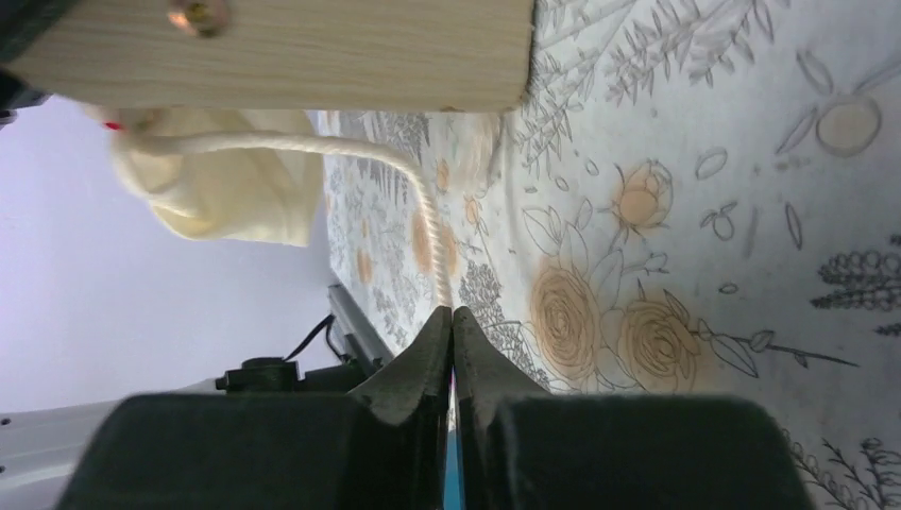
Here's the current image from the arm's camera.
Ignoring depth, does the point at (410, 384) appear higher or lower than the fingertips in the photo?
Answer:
In the photo, the point at (410, 384) appears lower than the fingertips.
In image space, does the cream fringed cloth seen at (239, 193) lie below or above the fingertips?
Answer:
In the 2D image, the cream fringed cloth seen at (239, 193) is above the fingertips.
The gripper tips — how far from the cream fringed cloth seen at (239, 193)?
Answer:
The gap between the jaw tips and the cream fringed cloth is about 0.09 meters.
